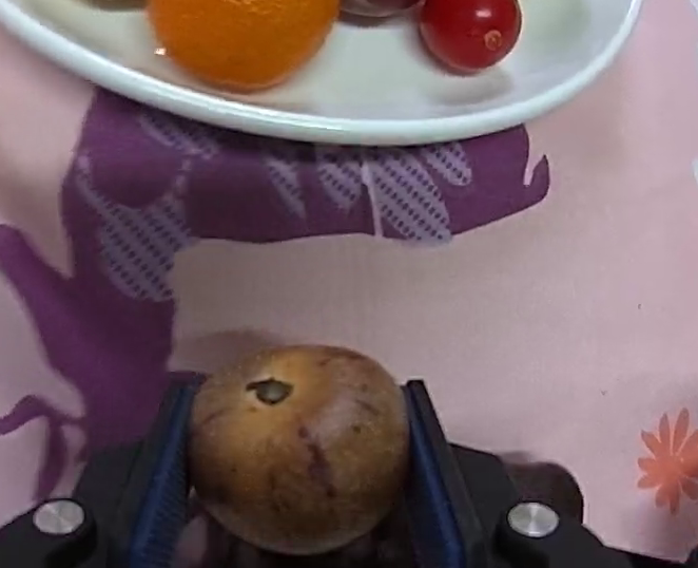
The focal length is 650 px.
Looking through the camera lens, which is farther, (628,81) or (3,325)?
(628,81)

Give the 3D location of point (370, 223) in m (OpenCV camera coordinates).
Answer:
(0.006, -0.016, 0.175)

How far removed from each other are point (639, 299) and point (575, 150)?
5.3 cm

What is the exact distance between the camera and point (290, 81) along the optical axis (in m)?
0.166

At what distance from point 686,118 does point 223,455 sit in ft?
0.709

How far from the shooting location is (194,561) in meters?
0.144

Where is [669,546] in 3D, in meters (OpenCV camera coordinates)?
(0.107, 0.088, 0.184)

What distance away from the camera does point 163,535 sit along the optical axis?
0.288 feet

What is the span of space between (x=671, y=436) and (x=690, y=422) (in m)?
0.010

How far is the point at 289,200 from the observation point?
6.71 inches

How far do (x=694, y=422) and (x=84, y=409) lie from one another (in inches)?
7.42

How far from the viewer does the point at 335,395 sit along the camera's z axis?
0.345ft

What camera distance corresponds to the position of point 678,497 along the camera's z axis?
0.188 m

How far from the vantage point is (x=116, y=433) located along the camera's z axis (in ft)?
0.458

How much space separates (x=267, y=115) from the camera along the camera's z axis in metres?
0.136

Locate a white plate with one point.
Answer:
(505, 90)

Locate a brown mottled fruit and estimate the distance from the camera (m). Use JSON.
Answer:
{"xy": [299, 449], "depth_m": 0.099}

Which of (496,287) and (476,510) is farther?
(496,287)
